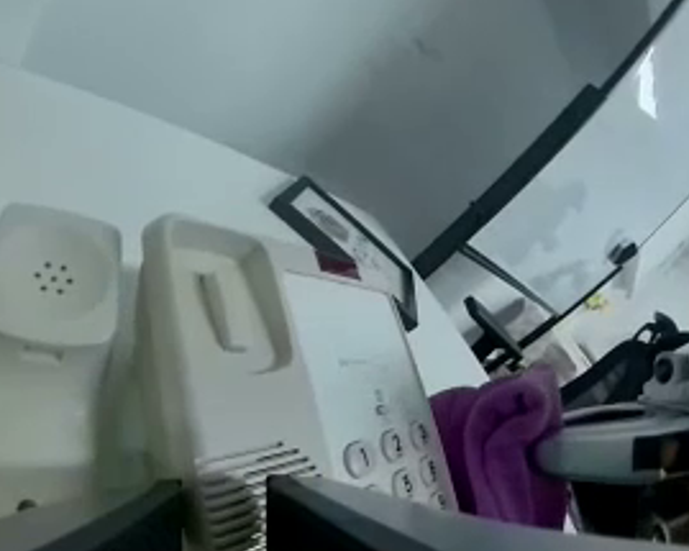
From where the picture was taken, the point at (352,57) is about 643 mm away.
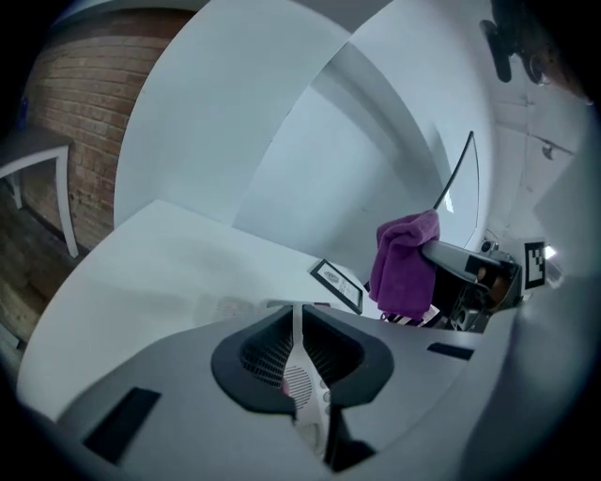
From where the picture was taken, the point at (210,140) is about 271 mm away.
